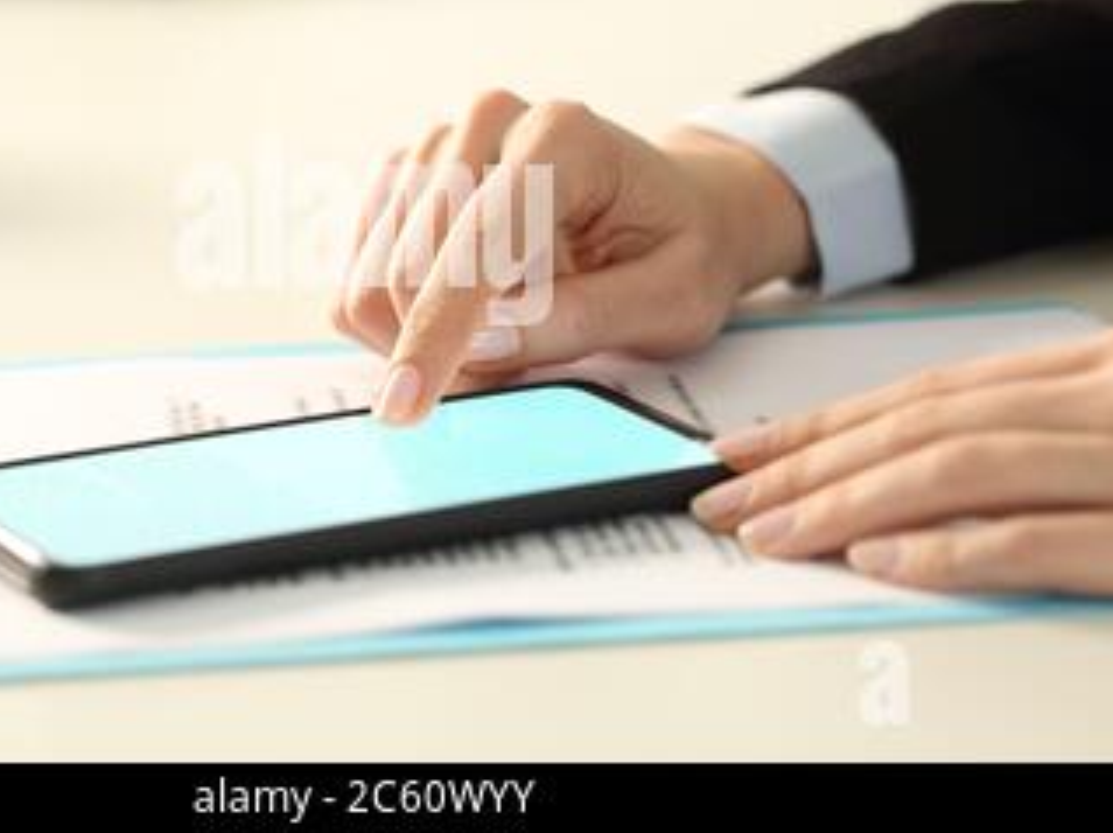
**Question:** Which one is more in the foreground, the smartphone at <313, 495> or the white shirt cuff at <827, 180>?
**Answer:** Closer: the smartphone

